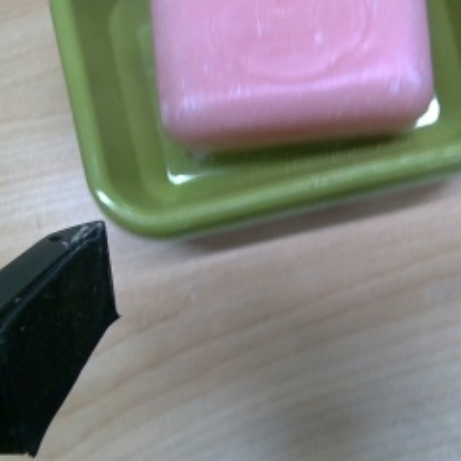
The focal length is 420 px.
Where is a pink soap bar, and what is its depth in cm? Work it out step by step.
Pixel: (285, 72)
Opposite edges: (158, 75), (431, 75)
Apparent size = 431 - 158 = 273 px
Actual size ~ 7.4 cm
Distance = focal length * actual size / apparent size = 420 * 7.4 / 273 = 11.4 cm
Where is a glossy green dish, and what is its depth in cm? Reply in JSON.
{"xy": [166, 206], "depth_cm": 12.0}
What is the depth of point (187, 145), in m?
0.120
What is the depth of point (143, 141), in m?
0.139
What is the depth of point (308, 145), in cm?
14.0
